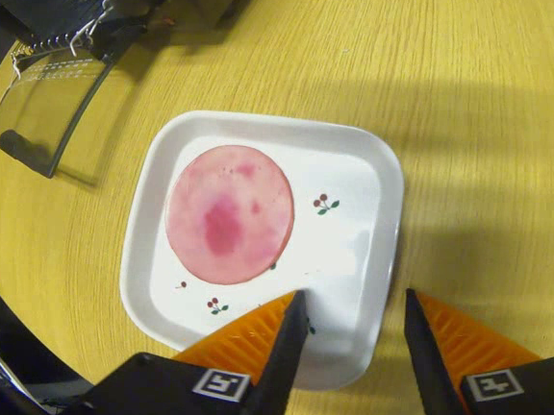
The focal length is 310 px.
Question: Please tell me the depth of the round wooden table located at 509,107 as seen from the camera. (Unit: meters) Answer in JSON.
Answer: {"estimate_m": 0.126}

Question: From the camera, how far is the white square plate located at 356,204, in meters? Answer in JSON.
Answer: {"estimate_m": 0.150}

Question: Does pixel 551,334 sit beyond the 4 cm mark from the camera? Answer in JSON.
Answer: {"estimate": true}

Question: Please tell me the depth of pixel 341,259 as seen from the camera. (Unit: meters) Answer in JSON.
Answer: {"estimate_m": 0.147}

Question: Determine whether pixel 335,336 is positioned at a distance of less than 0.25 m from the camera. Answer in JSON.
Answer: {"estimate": true}

